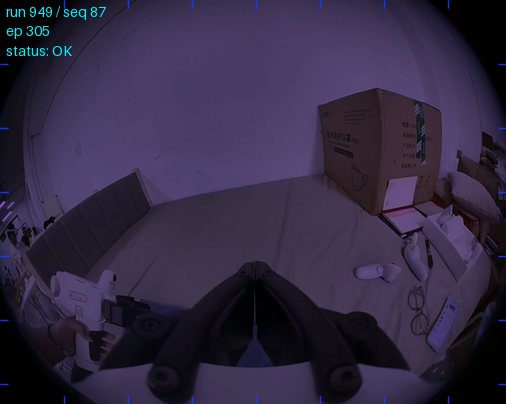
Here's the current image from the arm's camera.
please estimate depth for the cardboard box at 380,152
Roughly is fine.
389 mm

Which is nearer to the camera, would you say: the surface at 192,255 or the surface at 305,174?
the surface at 192,255

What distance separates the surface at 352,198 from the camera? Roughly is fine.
645 mm

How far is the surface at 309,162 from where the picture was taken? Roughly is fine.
1011 mm

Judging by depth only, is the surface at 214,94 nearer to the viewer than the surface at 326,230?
no

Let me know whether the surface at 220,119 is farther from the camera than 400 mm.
yes

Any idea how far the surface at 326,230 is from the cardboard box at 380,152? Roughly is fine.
357 mm

